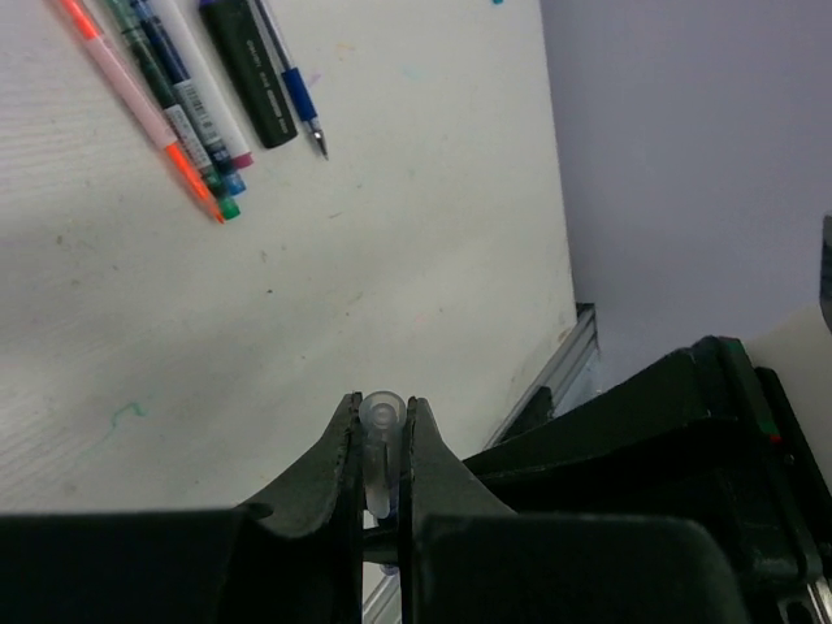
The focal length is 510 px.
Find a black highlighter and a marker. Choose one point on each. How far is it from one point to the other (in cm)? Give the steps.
Black highlighter: pixel (247, 51), depth ≈ 25.8 cm
Marker: pixel (113, 68), depth ≈ 21.4 cm
Offset in the image plane ≈ 5.2 cm
Depth offset = 25.8 - 21.4 = 4.4 cm
Total distance = √(offset in the image plane² + depth offset²) = √(5.2² + 4.4²) = 6.8 cm
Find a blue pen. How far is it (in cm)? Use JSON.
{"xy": [189, 98], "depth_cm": 24.1}
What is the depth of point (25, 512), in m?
0.20
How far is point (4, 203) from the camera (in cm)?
19.2
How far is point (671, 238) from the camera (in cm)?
64.9
